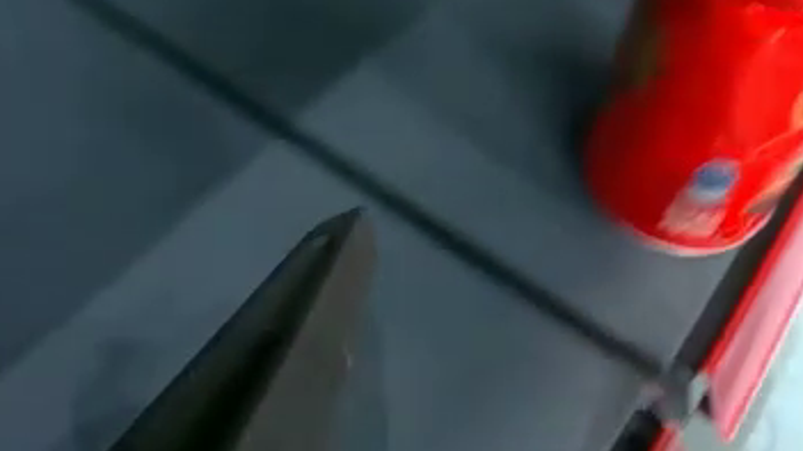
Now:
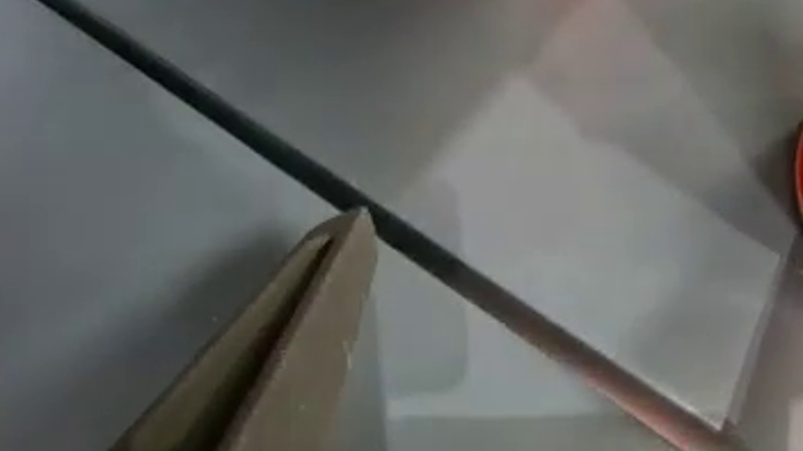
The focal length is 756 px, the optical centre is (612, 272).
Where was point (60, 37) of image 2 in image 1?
[81, 22]
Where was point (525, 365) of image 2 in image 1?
[391, 232]
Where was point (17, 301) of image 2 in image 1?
[45, 181]
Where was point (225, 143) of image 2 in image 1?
[192, 91]
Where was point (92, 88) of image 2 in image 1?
[102, 54]
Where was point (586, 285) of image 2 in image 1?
[438, 186]
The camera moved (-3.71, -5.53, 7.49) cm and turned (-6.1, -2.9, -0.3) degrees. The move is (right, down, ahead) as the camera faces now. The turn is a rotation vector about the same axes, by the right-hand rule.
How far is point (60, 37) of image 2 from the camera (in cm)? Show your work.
In image 1: (81, 22)
Lens distortion: small
With the camera's turn undone = (81, 22) rotated by (6.1, 2.9, 0.3) degrees = (117, -63)
Shift in y = -63 - 37 = -100 px
Pixels from centre = -63 - 272 = -335 px
Depth = (focal length * move down - pixels from centre * move ahead) / shift = (756 * (-5.53) - (-335) * 7.49) / (-100) = (-4180.68 - (-2509.15)) / (-100) = -1671.53 / (-100) = 16.7 cm
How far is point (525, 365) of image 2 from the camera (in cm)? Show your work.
In image 1: (391, 232)
Lens distortion: small
With the camera's turn undone = (391, 232) rotated by (6.1, 2.9, 0.3) degrees = (430, 151)
Shift in y = 151 - 365 = -214 px
Pixels from centre = 151 - 272 = -121 px
Depth = (focal length * move down - pixels from centre * move ahead) / shift = (756 * (-5.53) - (-121) * 7.49) / (-214) = (-4180.68 - (-906.29)) / (-214) = -3274.39 / (-214) = 15.3 cm
